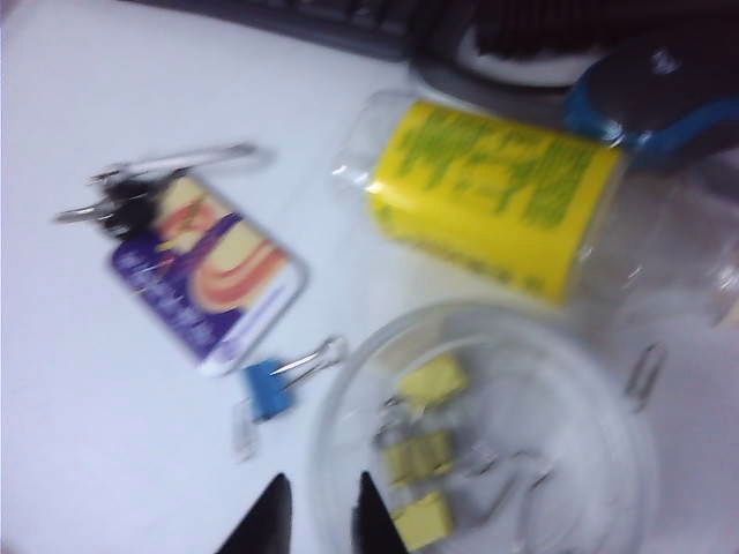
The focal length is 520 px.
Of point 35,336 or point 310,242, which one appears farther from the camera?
point 35,336

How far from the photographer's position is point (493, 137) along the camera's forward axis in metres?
0.198

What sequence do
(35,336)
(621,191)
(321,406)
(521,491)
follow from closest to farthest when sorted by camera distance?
(621,191) → (521,491) → (321,406) → (35,336)

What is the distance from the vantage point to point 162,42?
1.205ft

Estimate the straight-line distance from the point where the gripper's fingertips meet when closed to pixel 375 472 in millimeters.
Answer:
137

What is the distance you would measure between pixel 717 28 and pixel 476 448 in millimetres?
195

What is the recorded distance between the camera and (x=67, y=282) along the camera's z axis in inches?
12.37

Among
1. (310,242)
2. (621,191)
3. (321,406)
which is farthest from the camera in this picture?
(310,242)

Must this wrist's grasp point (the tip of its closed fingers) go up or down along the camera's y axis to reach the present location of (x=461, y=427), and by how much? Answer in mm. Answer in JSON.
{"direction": "down", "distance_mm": 27}

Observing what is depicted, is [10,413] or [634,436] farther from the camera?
[10,413]

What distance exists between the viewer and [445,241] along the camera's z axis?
20.5 cm

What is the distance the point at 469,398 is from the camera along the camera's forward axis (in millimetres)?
223

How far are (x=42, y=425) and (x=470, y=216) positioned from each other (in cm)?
25.4

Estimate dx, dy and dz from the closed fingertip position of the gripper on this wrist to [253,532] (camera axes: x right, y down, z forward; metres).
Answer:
(-0.009, 0.001, -0.018)

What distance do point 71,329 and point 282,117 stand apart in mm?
172

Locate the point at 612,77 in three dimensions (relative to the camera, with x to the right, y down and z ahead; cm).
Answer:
(9.4, -7.9, 21.1)

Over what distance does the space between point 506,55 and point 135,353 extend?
0.815ft

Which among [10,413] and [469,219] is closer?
[469,219]

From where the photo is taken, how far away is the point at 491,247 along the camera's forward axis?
19.3 centimetres

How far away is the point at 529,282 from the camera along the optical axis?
19.7cm

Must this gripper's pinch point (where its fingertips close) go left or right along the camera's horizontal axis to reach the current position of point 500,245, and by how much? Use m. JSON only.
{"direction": "right", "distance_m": 0.054}

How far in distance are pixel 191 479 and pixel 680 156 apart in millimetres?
252

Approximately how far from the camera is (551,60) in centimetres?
26.6

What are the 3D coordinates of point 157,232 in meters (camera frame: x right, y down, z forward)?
(-0.124, -0.024, 0.299)

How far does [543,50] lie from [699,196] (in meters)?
0.110

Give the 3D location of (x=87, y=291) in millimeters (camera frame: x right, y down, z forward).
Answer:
(-168, 9, 307)

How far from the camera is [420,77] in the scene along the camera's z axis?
0.281m
